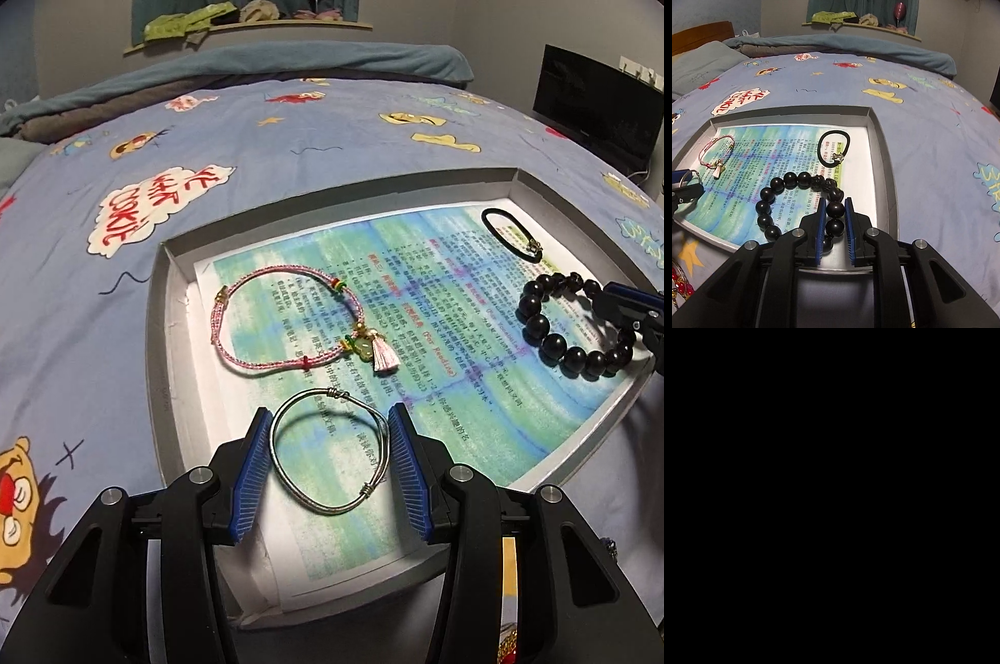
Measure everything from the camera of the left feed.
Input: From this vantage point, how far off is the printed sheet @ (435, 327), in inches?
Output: 6.2 in
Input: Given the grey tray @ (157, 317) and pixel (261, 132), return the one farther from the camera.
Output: pixel (261, 132)
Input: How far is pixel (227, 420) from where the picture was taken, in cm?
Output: 12.7 cm
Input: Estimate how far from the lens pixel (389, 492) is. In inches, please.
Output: 4.2 in
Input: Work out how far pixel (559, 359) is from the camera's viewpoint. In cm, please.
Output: 13.9 cm
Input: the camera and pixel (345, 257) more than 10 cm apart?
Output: yes
